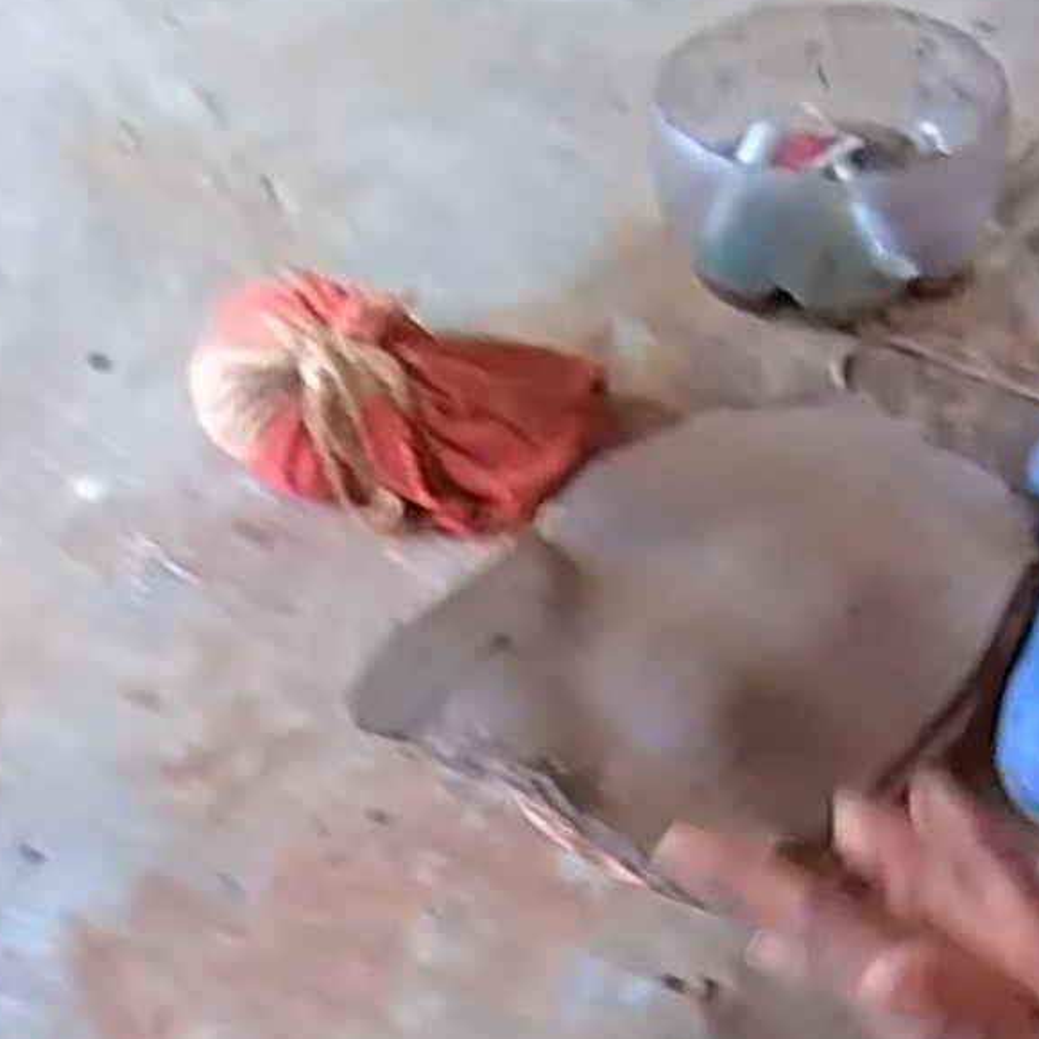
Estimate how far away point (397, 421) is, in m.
0.851
